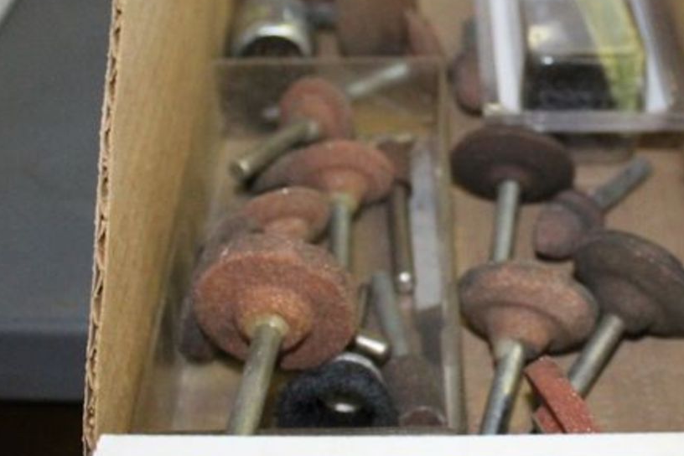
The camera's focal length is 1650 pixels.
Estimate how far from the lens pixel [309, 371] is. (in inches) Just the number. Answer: 16.2
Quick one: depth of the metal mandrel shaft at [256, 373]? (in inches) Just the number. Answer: 15.5
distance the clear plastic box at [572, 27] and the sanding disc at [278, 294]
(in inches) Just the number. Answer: 6.1
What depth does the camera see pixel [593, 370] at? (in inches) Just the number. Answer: 16.8
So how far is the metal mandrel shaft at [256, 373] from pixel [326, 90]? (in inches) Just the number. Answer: 4.8
